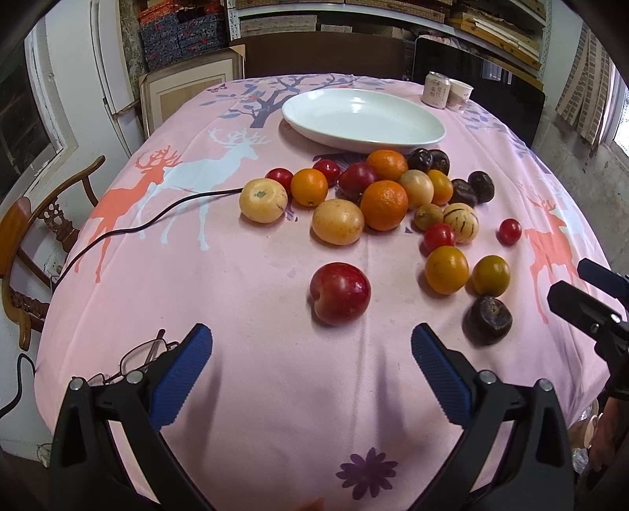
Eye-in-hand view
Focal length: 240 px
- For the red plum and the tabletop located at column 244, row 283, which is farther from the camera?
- The tabletop.
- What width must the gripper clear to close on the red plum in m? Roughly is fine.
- 0.04 meters.
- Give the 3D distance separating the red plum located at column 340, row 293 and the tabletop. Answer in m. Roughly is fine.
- 0.08 meters.
